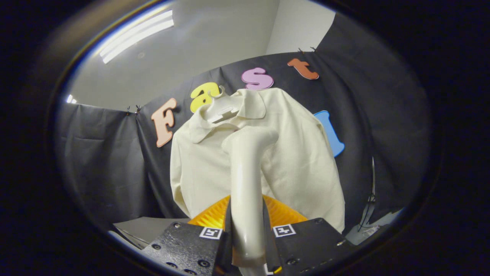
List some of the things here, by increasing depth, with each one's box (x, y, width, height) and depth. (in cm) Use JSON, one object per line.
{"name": "cream collared shirt", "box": [170, 88, 175, 144], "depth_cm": 26.6}
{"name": "white clothes hanger", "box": [203, 85, 40, 38], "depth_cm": 35.4}
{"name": "blue letter", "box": [314, 110, 31, 47], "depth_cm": 56.7}
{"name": "purple letter s", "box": [242, 67, 32, 23], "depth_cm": 71.9}

